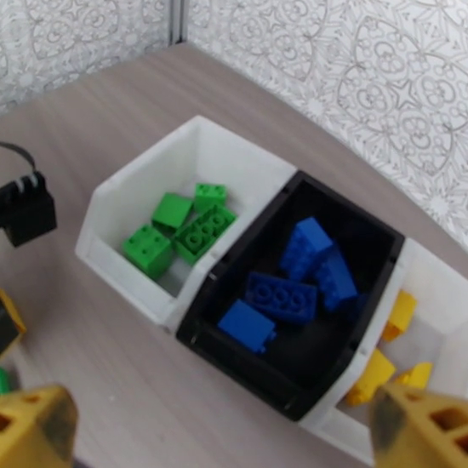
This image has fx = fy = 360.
distance from fingertips to the black bin at 391,236: 10 inches.
